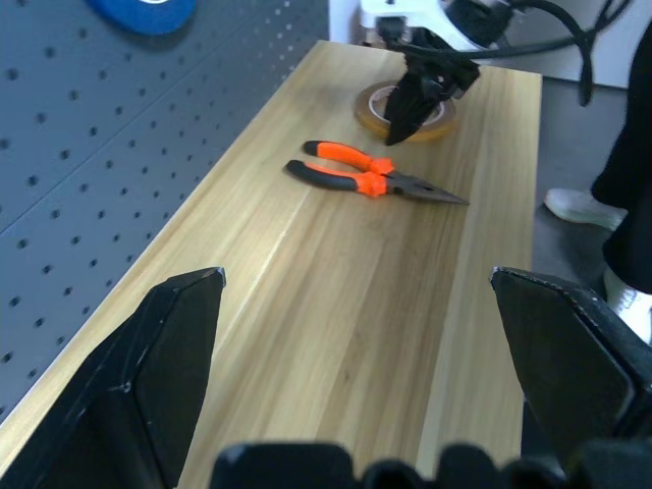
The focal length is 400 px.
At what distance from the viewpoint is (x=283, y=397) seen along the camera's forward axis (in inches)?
9.70

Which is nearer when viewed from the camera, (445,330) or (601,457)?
(601,457)

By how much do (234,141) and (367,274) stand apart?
0.655 feet

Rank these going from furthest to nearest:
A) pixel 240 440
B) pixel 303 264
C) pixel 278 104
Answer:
pixel 278 104 > pixel 303 264 > pixel 240 440

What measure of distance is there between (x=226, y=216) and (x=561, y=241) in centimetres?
104.7

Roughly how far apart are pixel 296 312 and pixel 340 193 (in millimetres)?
123

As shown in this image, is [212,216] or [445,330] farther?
[212,216]

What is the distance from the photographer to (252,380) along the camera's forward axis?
9.97 inches

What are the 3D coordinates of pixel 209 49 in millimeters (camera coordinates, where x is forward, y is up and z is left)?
(321, 161, 92)

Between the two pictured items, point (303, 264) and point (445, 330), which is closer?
point (445, 330)

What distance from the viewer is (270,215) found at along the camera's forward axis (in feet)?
1.109

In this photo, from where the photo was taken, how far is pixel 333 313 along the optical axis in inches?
11.10

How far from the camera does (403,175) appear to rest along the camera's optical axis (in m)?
0.352

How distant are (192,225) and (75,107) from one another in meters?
0.126

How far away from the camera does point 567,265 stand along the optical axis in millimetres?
1040

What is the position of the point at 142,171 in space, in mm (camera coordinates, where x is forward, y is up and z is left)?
(290, 56, 131)

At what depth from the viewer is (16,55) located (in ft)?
0.624

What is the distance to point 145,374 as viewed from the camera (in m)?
0.064

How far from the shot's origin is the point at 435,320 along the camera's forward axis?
277mm

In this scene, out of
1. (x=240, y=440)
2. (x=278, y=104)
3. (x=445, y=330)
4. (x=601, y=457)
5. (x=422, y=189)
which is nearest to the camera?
(x=601, y=457)

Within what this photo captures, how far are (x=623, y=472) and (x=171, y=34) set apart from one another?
0.322 metres

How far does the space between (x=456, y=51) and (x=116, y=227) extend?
11.23 inches

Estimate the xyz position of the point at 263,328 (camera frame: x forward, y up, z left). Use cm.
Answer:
(27.5, -5.5, 4.1)
